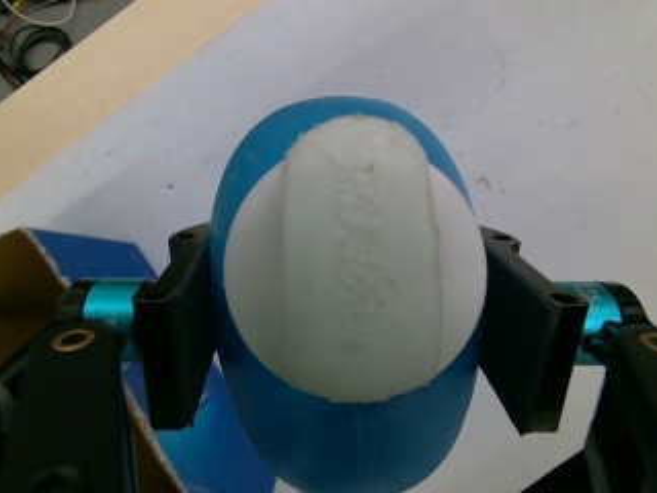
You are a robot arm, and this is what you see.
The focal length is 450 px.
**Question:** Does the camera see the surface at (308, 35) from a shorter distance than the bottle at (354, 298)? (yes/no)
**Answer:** No.

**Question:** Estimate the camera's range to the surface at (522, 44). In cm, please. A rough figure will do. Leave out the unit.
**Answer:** 42

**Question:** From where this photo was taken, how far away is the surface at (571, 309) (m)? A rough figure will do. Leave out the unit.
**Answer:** 0.08

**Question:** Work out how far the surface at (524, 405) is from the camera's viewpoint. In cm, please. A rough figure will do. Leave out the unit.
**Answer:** 8

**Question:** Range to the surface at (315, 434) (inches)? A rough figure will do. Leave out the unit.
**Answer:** 3

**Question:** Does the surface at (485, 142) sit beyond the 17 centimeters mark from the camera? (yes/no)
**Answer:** Yes.

